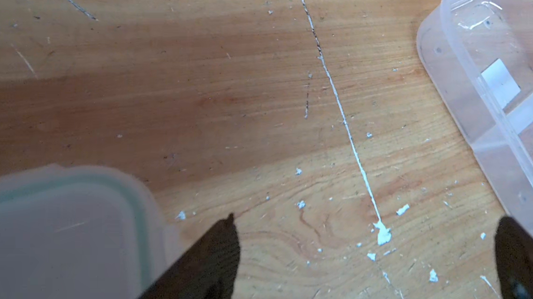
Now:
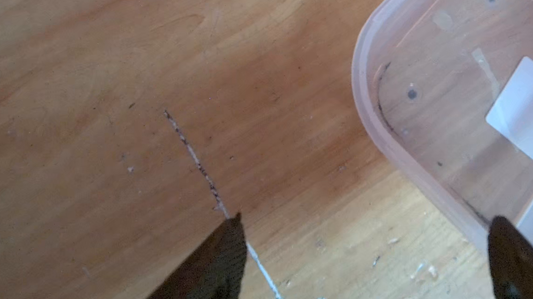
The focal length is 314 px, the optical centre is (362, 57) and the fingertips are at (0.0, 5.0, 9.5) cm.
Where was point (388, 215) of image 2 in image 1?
[414, 105]
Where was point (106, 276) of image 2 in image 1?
[241, 65]
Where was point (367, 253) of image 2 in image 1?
[400, 120]
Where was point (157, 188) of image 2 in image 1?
[284, 30]
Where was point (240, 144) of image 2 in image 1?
[339, 30]
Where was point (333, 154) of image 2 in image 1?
[391, 60]
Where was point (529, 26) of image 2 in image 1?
[503, 45]
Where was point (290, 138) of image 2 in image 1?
[368, 40]
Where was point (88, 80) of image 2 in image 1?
out of view
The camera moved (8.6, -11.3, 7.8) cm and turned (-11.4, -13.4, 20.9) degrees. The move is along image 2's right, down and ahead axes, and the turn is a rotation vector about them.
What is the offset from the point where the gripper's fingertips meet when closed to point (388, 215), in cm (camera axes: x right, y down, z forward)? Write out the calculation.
Same point in image 1: (414, 105)
Lens distortion: small
With the camera's turn undone = (414, 105) rotated by (11.4, 13.4, -20.9) degrees = (496, 7)
Shift in y = 7 - 215 = -208 px
Pixels from centre = 7 - 57 = -50 px
Depth = (focal length · move down - pixels from centre · move ahead) / shift = (314 · (-11.3) - (-50) · 7.8) / (-208) = (-3548.2 - (-390)) / (-208) = -3158.2 / (-208) = 15.2 cm
Right of the camera ≈ 1.2 cm
Down from the camera ≈ 7.2 cm
From the fingertips = (right, down, depth) - fingertips = (1.2, 7.2, 15.2) - (0.0, 5.0, 9.5) = (1.2, 2.2, 5.7) cm
Between the fingers? no
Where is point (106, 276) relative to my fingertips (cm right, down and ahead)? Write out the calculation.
Same point in image 1: (241, 65)
Lens distortion: small
With the camera's turn undone = (241, 65) rotated by (11.4, 13.4, -20.9) degrees = (317, 32)
Shift in y = 32 - 276 = -244 px
Pixels from centre = 32 - 57 = -25 px
Depth = (focal length · move down - pixels from centre · move ahead) / shift = (314 · (-11.3) - (-25) · 7.8) / (-244) = (-3548.2 - (-195)) / (-244) = -3353.2 / (-244) = 13.7 cm
Right of the camera ≈ -11.2 cm
Down from the camera ≈ 9.0 cm
From the fingertips = (right, down, depth) - fingertips = (-11.2, 9.0, 13.7) - (0.0, 5.0, 9.5) = (-11.2, 4.0, 4.2) cm
Between the fingers? no
